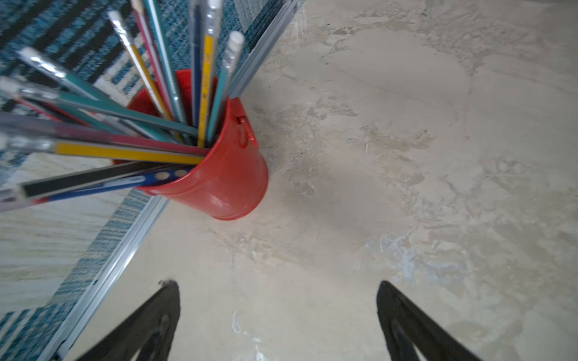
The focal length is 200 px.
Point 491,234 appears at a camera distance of 17.6 centimetres.
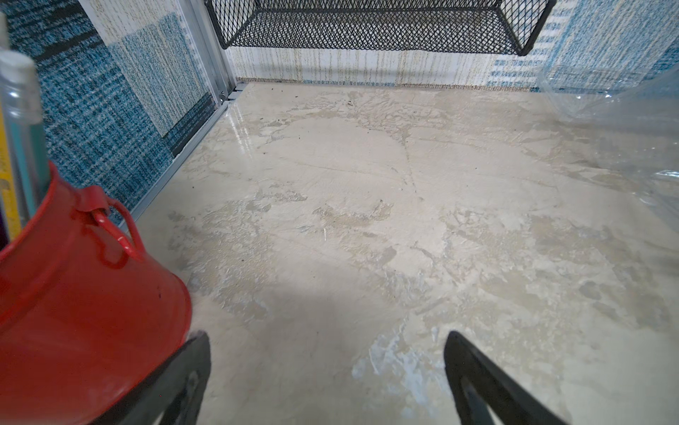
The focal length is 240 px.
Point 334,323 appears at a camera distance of 16.1 centimetres.
